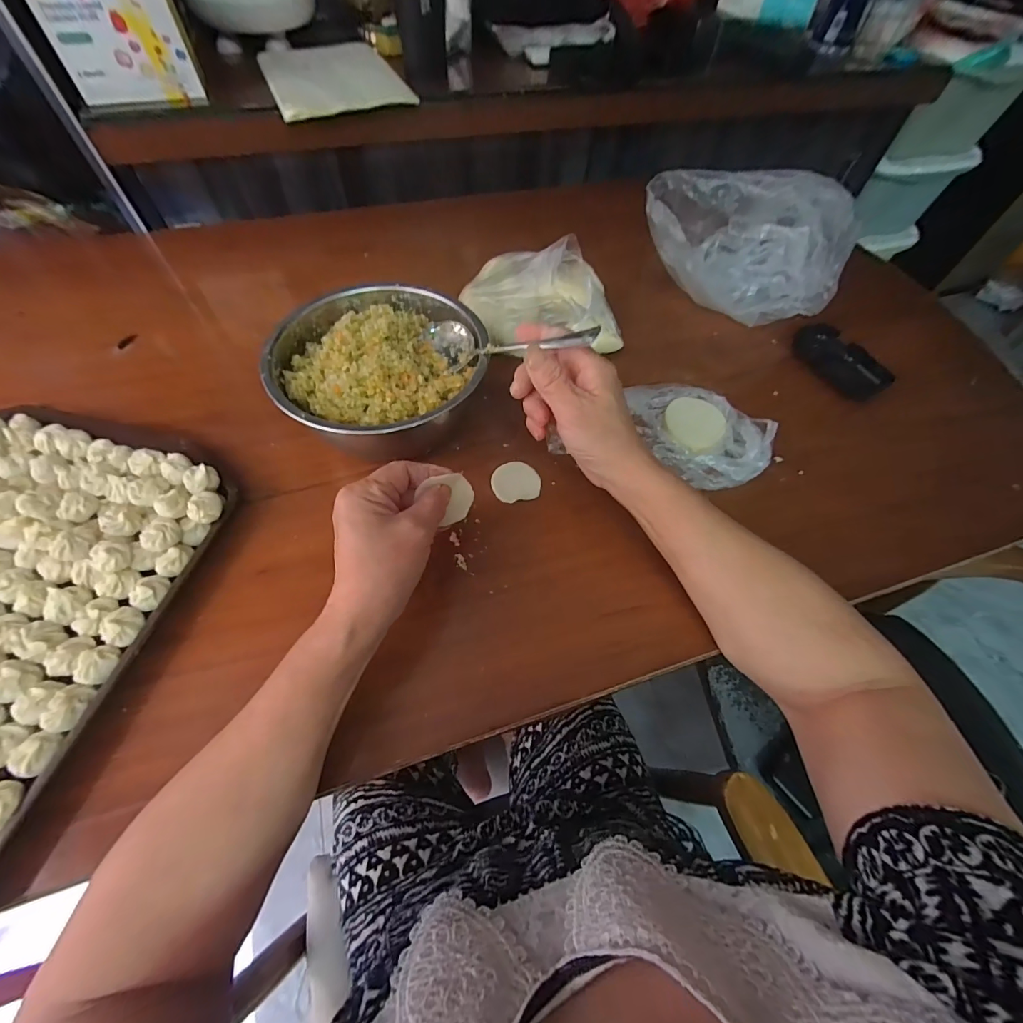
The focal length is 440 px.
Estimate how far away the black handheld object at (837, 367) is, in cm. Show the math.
Edges: (799, 328), (878, 394)
Physical span across the line of sight ≈ 11.9 cm
Span in the image = √((878 - 799)² + (394 - 328)²) = 103 px
Distance from the camera = focal length × physical span / span in the image = 440 × 11.9 / 103 = 50.8 cm
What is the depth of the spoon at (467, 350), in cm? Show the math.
Edges: (426, 336), (598, 336)
Physical span across the line of sight ≈ 14.1 cm
Span in the image = 598 - 426 = 172 px
Distance from the camera = focal length × physical span / span in the image = 440 × 14.1 / 172 = 36.1 cm
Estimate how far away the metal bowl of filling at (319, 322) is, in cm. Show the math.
Edges: (259, 368), (488, 368)
Physical span across the line of sight ≈ 21.3 cm
Span in the image = 488 - 259 = 229 px
Distance from the camera = focal length × physical span / span in the image = 440 × 21.3 / 229 = 40.9 cm
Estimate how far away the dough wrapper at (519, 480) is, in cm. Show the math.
Edges: (490, 482), (541, 482)
Physical span across the line of sight ≈ 4.8 cm
Span in the image = 541 - 490 = 51 px
Distance from the camera = focal length × physical span / span in the image = 440 × 4.8 / 51 = 41.4 cm
